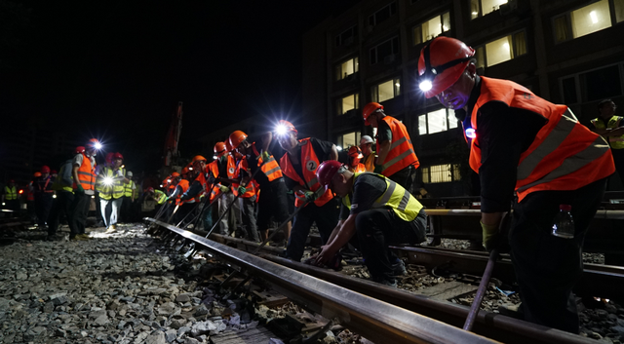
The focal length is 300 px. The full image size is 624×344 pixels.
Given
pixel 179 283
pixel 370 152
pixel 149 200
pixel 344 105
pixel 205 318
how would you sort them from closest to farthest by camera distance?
pixel 205 318, pixel 179 283, pixel 370 152, pixel 149 200, pixel 344 105

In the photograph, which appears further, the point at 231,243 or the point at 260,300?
the point at 231,243

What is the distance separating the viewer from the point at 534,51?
45.1 ft

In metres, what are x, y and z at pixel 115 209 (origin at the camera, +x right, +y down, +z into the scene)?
(-5.94, 1.12, 9.15)

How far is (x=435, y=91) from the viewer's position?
1.88 meters

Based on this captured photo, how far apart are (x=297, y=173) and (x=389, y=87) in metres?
17.1

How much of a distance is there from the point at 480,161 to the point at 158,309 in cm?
263

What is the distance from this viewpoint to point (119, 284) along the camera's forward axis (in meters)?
3.29

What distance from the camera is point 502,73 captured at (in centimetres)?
1477

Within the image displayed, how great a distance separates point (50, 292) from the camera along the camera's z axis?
3010mm

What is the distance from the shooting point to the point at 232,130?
41.3 metres

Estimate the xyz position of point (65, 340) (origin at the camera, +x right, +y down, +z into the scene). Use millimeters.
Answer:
(-1605, 1099, 1973)

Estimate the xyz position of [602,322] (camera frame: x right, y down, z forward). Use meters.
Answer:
(2.03, 1.05, 2.12)

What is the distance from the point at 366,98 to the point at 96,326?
20.0 meters

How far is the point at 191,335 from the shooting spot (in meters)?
2.01

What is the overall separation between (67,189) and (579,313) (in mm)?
8978

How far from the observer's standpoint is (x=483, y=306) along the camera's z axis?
2.44 m

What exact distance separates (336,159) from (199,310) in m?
2.51

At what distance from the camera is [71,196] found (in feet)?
23.1

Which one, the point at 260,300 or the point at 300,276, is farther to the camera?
the point at 260,300

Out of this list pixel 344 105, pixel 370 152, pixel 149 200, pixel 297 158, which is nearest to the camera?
pixel 297 158

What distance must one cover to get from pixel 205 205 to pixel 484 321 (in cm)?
711

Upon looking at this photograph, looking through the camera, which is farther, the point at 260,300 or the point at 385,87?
the point at 385,87
